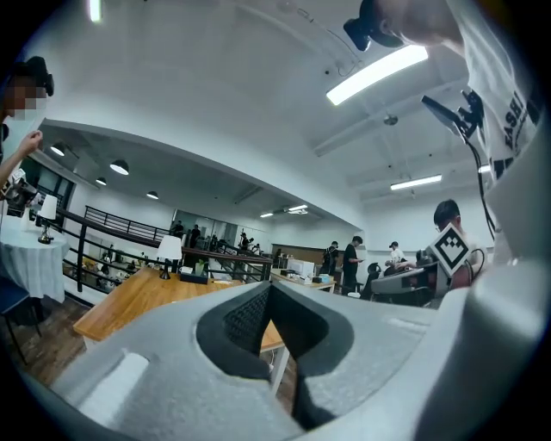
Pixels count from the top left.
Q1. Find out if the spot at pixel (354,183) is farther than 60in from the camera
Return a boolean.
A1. True

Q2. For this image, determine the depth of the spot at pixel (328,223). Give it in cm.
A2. 516.3cm

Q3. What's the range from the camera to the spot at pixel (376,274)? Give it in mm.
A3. 1497mm

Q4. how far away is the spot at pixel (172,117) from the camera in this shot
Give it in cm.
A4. 125.0cm

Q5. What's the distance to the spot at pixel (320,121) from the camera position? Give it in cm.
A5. 214.9cm

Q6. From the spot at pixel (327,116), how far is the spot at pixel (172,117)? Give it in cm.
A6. 262.5cm

